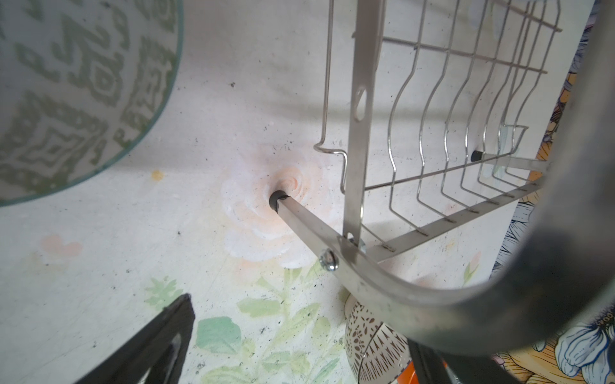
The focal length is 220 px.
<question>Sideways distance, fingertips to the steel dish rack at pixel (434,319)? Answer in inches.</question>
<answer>About 1.5 inches right.</answer>
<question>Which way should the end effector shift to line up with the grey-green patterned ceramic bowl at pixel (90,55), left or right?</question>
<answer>The answer is left.</answer>
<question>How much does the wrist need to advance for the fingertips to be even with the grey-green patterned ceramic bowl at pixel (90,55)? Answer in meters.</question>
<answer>Roughly 0.051 meters.</answer>
